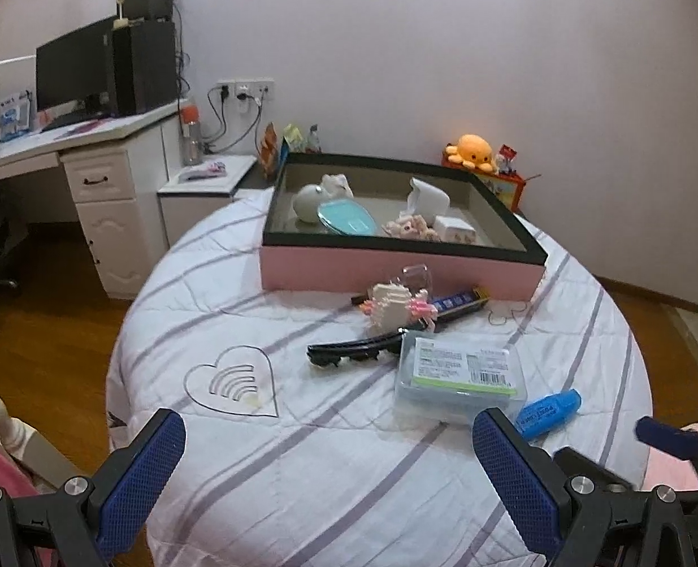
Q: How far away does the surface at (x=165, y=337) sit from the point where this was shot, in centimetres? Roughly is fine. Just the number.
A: 25
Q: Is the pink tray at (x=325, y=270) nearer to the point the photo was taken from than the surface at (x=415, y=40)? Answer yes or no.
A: Yes
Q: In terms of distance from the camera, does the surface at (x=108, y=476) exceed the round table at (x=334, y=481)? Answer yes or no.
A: No
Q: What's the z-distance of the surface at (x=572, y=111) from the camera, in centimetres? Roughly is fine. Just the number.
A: 123
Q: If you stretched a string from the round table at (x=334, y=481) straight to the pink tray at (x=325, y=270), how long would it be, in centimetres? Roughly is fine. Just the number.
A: 18
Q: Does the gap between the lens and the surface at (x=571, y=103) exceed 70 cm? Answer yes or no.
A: Yes
